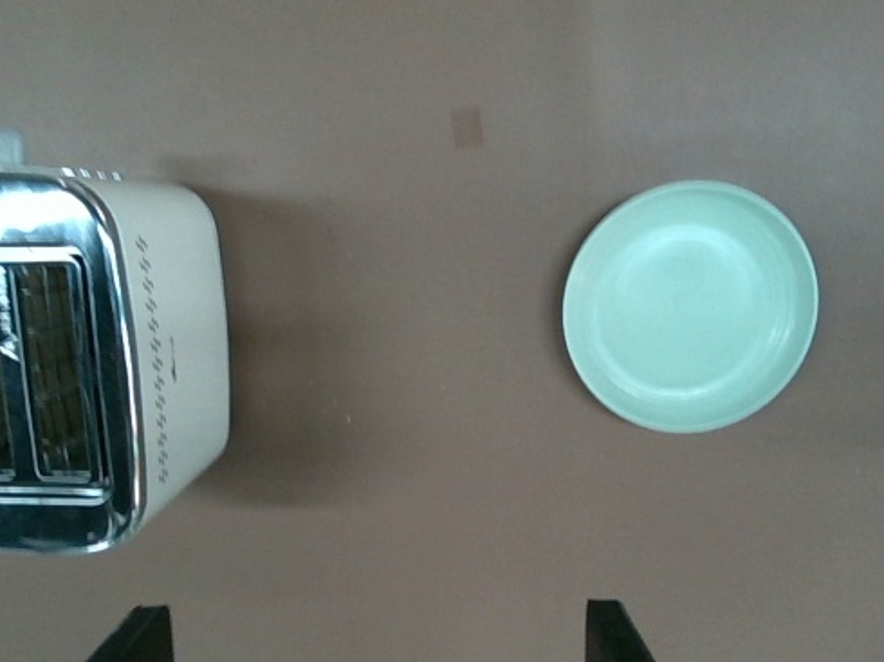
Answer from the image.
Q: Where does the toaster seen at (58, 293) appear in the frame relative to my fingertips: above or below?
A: Above.
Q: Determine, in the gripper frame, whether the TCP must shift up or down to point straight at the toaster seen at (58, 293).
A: Up.
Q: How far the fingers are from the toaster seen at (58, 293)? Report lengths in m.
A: Around 0.363 m.
